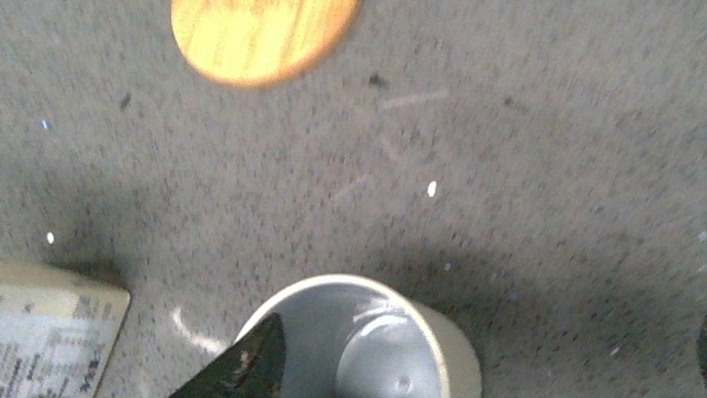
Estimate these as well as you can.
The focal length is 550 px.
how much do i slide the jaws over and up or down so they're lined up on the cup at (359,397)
45 mm left; 143 mm down

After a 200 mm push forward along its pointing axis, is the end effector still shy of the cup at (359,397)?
no

